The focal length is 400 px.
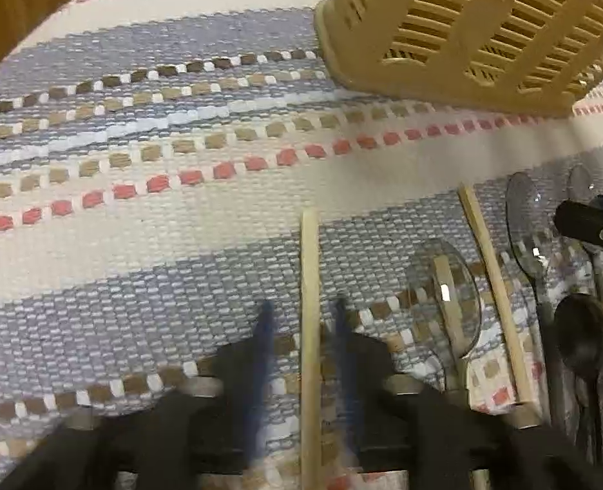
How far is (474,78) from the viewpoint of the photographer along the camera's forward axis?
17.4 centimetres

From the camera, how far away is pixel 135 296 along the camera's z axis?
0.127 meters

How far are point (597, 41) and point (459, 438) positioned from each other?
0.207 m

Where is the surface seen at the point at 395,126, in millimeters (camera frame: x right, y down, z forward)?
(45, -56, 178)

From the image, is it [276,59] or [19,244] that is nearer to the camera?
[19,244]

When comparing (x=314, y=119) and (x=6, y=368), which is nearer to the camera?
(x=6, y=368)

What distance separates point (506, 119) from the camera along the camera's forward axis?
0.663 ft

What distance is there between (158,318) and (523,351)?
0.498ft

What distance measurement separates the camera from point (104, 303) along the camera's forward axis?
12.3cm

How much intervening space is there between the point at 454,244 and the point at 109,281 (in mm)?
139

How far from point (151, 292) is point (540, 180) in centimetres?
20.4

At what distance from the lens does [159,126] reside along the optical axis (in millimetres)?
150

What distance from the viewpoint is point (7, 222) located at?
122 millimetres

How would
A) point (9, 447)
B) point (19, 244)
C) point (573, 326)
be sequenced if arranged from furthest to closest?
point (573, 326) > point (19, 244) > point (9, 447)

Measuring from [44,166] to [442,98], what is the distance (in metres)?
0.191

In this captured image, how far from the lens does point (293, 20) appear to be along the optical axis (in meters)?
0.188

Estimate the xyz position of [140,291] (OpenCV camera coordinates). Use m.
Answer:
(-0.055, 0.017, 0.128)

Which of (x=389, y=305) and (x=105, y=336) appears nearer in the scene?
(x=105, y=336)

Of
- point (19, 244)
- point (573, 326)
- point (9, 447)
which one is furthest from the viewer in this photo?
point (573, 326)

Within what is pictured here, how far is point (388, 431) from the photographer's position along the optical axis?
0.245ft

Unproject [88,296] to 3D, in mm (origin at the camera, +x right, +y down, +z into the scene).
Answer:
(-74, 19, 123)

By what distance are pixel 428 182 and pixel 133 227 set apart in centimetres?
12.6

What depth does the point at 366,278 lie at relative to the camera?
0.489 feet
